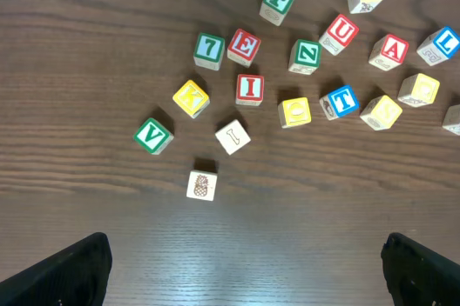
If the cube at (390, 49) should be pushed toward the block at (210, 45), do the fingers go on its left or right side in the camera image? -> Right
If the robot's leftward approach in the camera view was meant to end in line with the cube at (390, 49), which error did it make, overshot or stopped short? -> Overshot
